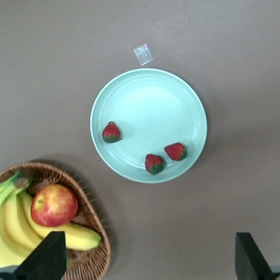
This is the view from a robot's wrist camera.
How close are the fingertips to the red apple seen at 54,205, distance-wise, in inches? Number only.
14.5
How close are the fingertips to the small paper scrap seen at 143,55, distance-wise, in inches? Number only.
14.4
